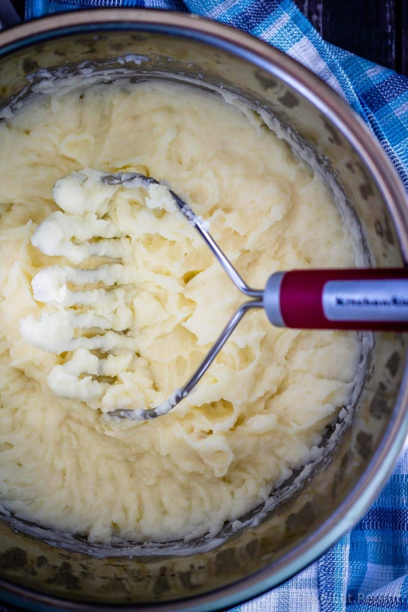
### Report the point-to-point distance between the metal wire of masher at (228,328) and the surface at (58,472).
Looks like 10.7 cm.

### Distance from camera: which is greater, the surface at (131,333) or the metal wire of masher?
The surface at (131,333) is the more distant one.

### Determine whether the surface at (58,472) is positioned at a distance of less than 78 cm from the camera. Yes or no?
yes

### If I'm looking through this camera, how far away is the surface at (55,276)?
I'd estimate 34.9 cm.

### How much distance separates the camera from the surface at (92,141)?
It's roughly 36.3 cm from the lens.

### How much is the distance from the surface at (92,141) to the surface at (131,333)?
Straight line: 8.6 cm.

